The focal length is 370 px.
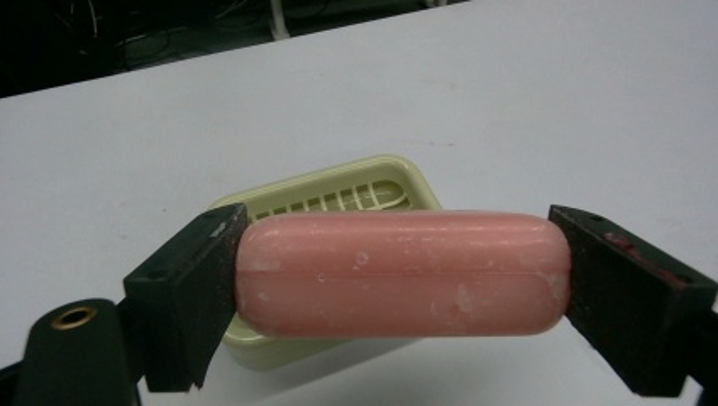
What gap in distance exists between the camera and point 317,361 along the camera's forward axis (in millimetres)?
177

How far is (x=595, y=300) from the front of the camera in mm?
75

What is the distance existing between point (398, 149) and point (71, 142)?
0.24m

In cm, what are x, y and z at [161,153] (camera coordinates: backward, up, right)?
(-25.8, 3.6, -14.0)

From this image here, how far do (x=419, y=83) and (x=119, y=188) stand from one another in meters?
0.23

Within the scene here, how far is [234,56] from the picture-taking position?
327 mm

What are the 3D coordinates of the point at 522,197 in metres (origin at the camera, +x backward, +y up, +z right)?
(-0.235, 0.004, 0.105)

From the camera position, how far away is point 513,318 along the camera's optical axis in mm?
80

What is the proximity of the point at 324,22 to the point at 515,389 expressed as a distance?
1.70 meters

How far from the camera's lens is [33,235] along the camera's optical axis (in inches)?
8.61

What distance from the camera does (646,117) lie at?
281 mm

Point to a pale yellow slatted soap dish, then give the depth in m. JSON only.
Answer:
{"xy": [339, 198], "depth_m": 0.212}

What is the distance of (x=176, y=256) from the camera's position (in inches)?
2.68

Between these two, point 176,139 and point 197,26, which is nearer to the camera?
point 176,139

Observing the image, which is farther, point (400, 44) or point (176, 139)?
point (400, 44)

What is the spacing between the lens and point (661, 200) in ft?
0.77

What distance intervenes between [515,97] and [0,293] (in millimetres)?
359

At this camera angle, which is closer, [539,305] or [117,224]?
[539,305]
